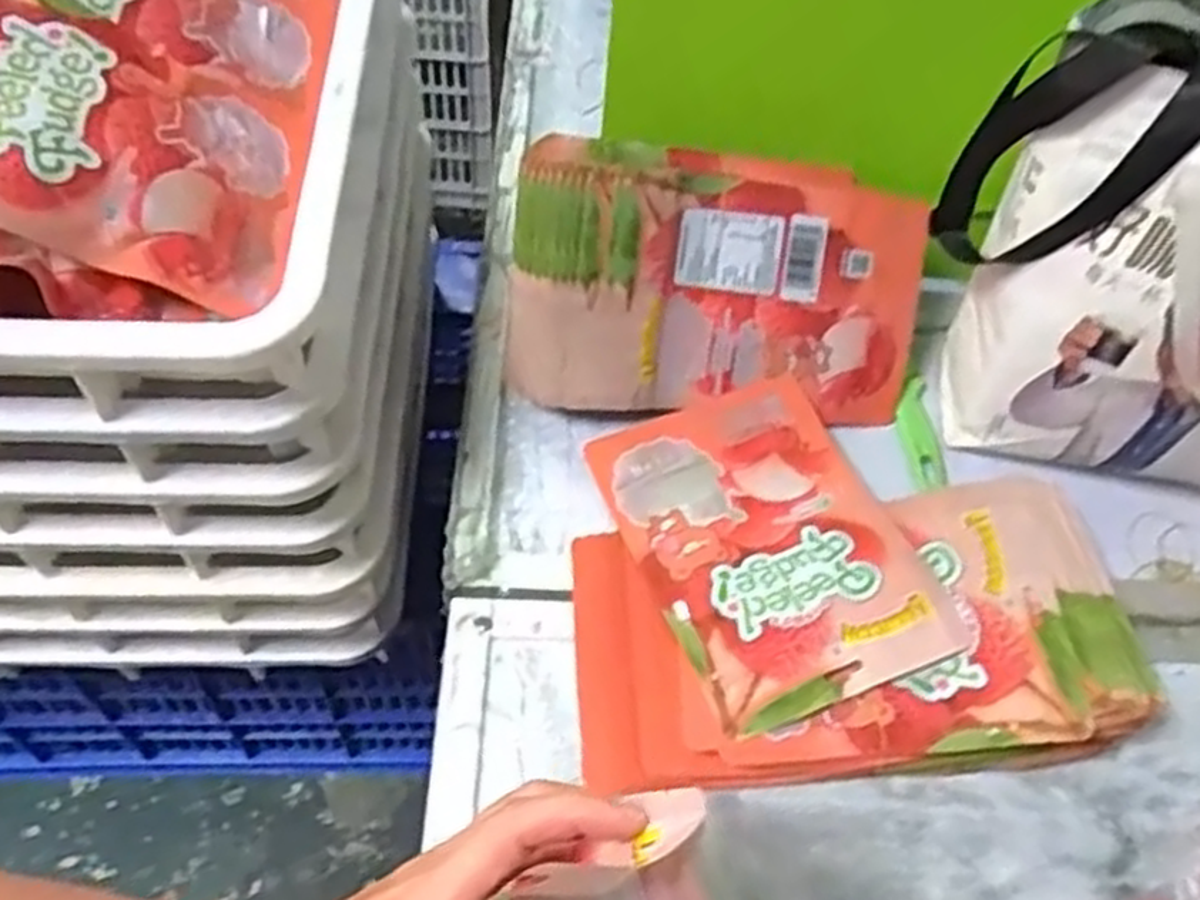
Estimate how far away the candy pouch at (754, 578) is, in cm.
62.4
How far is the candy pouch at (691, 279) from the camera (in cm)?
67.9
